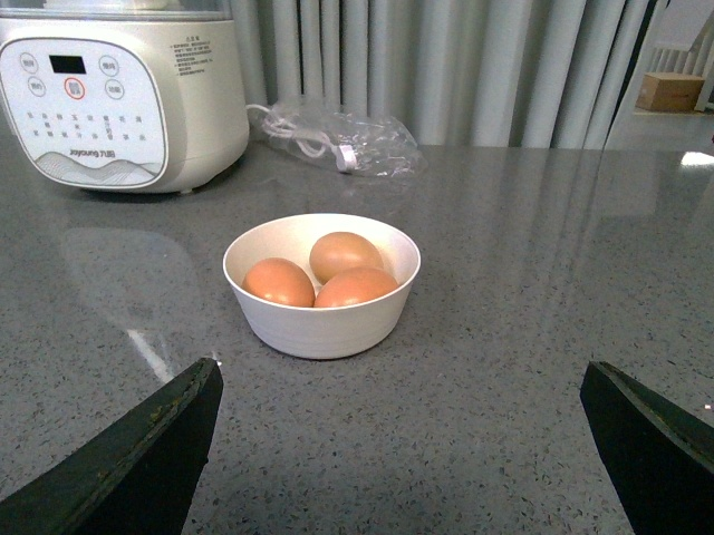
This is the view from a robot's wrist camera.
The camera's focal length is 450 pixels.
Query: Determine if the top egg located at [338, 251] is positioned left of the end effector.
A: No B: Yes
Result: B
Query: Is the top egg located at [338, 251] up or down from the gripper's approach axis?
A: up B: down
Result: B
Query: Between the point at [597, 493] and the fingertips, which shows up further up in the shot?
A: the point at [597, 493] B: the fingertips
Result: B
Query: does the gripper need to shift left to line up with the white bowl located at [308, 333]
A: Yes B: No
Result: A
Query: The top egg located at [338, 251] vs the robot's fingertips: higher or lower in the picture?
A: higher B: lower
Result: A
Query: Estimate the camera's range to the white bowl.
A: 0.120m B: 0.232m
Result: B
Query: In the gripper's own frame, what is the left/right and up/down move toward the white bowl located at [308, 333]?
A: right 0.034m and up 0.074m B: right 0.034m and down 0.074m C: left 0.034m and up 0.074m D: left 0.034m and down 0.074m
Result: D
